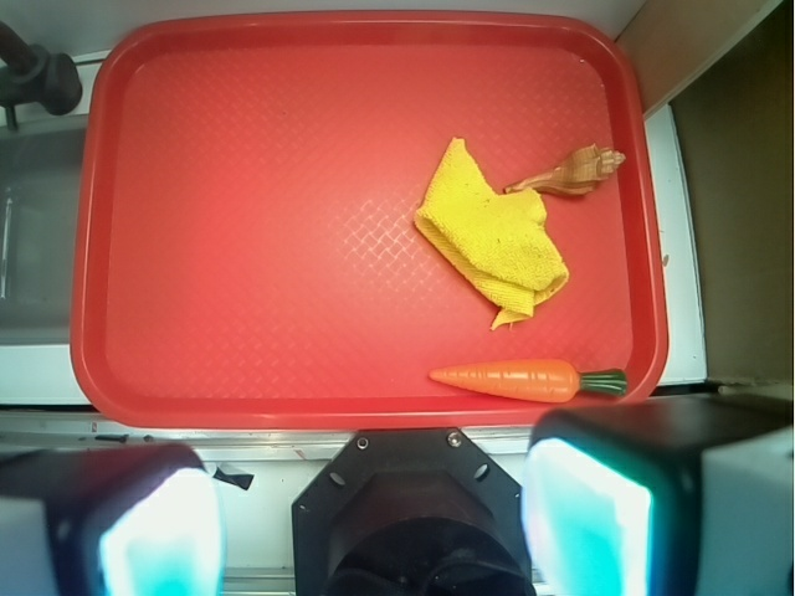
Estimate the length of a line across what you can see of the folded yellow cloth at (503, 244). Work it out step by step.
Physical size ≈ 12.4 cm
Edge pixels: (441, 161), (544, 299)
Apparent size = √((544 - 441)² + (299 - 161)²) = 172 px
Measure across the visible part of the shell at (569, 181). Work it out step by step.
Physical size ≈ 2.7 cm
Edge pixels: (560, 164), (577, 195)
Apparent size = √((577 - 560)² + (195 - 164)²) = 35 px
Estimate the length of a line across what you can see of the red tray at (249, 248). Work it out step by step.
Physical size ≈ 42.2 cm
Edge pixels: (79, 230), (654, 210)
Apparent size = √((654 - 79)² + (230 - 210)²) = 575 px
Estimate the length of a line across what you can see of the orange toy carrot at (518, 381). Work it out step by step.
Physical size ≈ 13.1 cm
Edge pixels: (436, 381), (627, 381)
Apparent size = 627 - 436 = 191 px
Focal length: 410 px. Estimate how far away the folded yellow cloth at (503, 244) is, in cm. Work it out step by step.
Distance from the camera = focal length × physical size / apparent size = 410 × 12.4 / 172 = 29.6 cm
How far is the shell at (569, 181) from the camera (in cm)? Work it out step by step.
Distance from the camera = focal length × physical size / apparent size = 410 × 2.7 / 35 = 31.6 cm
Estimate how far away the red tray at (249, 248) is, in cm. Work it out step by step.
Distance from the camera = focal length × physical size / apparent size = 410 × 42.2 / 575 = 30.1 cm
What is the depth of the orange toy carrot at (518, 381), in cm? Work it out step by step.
Distance from the camera = focal length × physical size / apparent size = 410 × 13.1 / 191 = 28.1 cm
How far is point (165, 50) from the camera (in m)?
0.306
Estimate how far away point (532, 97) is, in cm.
31.4
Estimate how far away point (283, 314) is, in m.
0.295
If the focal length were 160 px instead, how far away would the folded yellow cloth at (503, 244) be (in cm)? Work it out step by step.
Distance from the camera = focal length × physical size / apparent size = 160 × 12.4 / 172 = 11.5 cm
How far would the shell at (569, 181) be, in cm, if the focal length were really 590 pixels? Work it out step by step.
Distance from the camera = focal length × physical size / apparent size = 590 × 2.7 / 35 = 45.5 cm
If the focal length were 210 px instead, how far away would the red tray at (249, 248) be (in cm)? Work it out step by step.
Distance from the camera = focal length × physical size / apparent size = 210 × 42.2 / 575 = 15.4 cm
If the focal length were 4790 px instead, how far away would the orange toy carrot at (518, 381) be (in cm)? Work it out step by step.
Distance from the camera = focal length × physical size / apparent size = 4790 × 13.1 / 191 = 328.5 cm
